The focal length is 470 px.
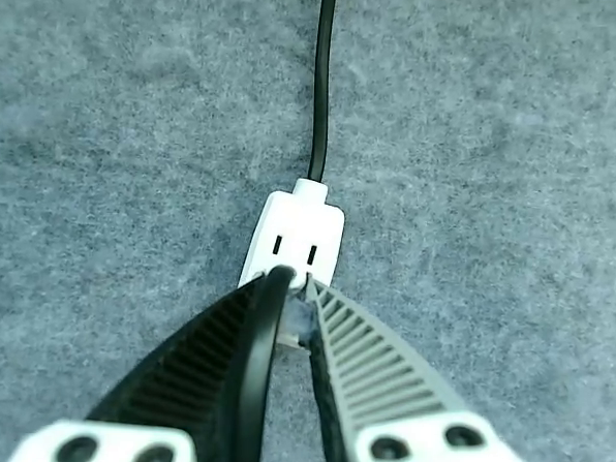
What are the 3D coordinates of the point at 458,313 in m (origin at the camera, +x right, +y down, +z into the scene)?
(0.048, 0.027, 0.152)

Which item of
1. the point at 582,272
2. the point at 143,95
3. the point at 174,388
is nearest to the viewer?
the point at 174,388

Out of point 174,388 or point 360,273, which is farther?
point 360,273

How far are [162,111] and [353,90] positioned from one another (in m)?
0.054

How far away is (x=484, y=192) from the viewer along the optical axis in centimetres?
14.6

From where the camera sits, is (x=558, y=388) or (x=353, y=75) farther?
(x=558, y=388)

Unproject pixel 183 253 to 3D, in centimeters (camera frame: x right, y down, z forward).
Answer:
(-3.6, 0.7, 13.3)

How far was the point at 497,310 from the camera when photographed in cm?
15.4

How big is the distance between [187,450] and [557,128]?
138 mm

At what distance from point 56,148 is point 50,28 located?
0.098ft

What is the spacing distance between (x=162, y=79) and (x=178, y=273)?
5.4 cm

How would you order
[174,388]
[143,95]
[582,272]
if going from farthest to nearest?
1. [582,272]
2. [143,95]
3. [174,388]

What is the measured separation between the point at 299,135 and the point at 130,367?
83 millimetres

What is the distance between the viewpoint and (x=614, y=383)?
0.168 m

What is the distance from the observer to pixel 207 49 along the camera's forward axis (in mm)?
125

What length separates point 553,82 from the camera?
0.144m

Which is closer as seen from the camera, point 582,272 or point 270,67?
point 270,67

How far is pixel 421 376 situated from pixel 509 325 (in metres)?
0.077

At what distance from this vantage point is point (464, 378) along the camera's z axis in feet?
0.515

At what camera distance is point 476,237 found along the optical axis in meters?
0.148

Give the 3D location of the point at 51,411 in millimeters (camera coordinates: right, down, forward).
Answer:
(-74, 52, 135)

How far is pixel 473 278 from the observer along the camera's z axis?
151 millimetres

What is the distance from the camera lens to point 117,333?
0.134m
